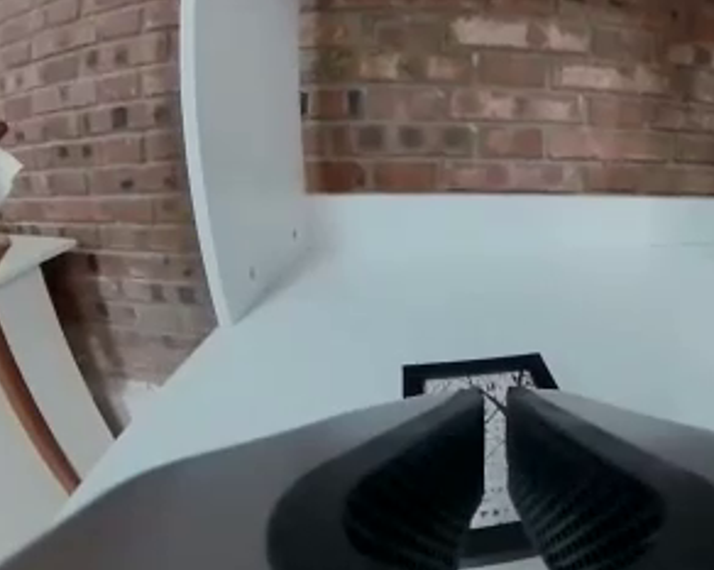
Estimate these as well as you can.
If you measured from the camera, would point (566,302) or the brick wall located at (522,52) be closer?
point (566,302)

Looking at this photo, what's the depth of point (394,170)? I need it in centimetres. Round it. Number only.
59

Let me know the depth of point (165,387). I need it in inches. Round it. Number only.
13

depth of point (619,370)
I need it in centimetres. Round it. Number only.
26

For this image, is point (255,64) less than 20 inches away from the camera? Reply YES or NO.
YES

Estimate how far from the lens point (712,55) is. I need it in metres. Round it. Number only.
0.35

